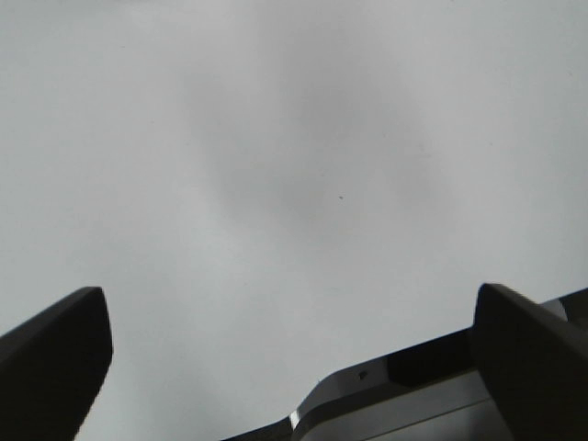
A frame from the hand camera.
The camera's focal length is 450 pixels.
[INFO] distance from camera to the spot at 53,106 (millimeters): 343
[INFO] depth of the spot at 253,164 (millimeters): 351
[INFO] the spot at 84,425 depth estimate (millimeters): 357
